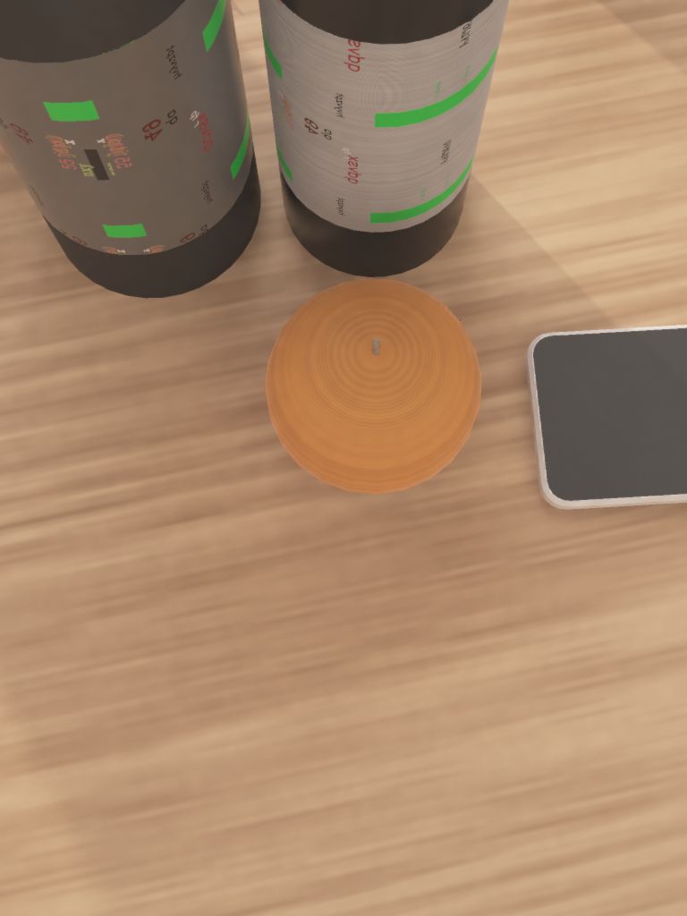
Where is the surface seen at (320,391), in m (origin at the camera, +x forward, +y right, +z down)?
(0.345, -0.008, -0.022)

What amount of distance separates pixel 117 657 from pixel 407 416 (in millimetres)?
145

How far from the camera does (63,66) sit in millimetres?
278

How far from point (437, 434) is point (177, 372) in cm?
12.2

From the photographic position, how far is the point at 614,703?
384mm

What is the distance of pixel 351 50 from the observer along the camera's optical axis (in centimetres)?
28.7

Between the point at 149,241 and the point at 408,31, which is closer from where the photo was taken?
the point at 408,31

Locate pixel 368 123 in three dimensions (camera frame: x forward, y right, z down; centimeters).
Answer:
(32.0, 0.8, -10.3)

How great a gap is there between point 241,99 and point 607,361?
6.74 inches

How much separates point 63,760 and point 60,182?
20.4 centimetres

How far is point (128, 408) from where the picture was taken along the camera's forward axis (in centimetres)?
41.4

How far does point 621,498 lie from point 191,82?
0.215 metres

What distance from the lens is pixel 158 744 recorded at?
15.01 inches

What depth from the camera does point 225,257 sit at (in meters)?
0.419

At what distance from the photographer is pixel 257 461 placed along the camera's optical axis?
40.8cm

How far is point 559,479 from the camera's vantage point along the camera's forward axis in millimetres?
398

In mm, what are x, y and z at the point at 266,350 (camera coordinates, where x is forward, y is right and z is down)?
(420, -31, -43)

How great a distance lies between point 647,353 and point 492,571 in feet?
0.348

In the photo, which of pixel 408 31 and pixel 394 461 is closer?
pixel 408 31

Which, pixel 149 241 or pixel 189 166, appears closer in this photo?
pixel 189 166

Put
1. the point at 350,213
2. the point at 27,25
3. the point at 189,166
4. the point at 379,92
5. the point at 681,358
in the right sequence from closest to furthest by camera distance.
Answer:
1. the point at 27,25
2. the point at 379,92
3. the point at 189,166
4. the point at 350,213
5. the point at 681,358

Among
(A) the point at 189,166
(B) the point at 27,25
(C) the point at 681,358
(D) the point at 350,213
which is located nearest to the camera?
(B) the point at 27,25

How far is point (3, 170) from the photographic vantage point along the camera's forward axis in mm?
441
